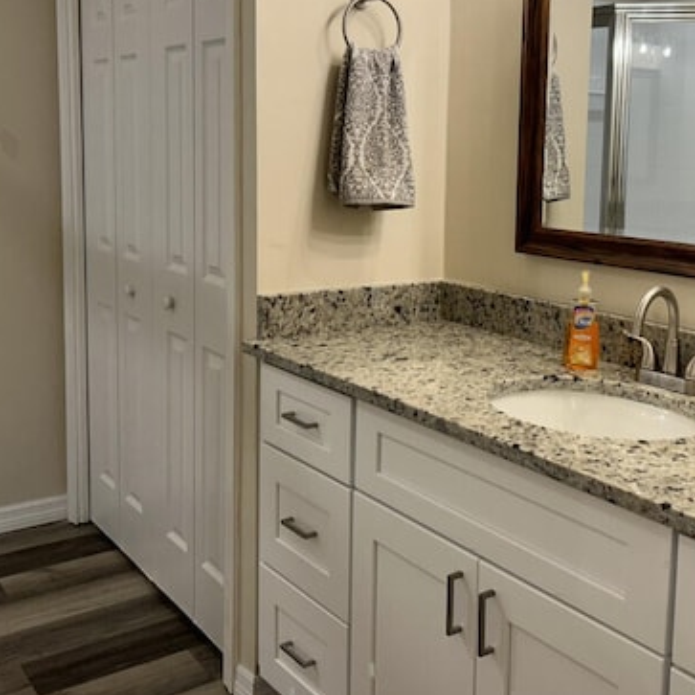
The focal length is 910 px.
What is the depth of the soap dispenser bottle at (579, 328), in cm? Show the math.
Edge pixels: (588, 270), (579, 375)
Actual span ≈ 20.9 cm
Span in pixels = √((588 − 579)² + (375 − 270)²) = 105 px
Distance from the camera = focal length × actual span ÷ span in pixels = 910 × 20.9 ÷ 105 = 181.1 cm
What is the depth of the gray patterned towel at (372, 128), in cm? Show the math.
Edge pixels: (372, 48), (372, 209)
Actual span ≈ 35.7 cm
Span in pixels = 209 − 48 = 161 px
Distance from the camera = focal length × actual span ÷ span in pixels = 910 × 35.7 ÷ 161 = 201.8 cm
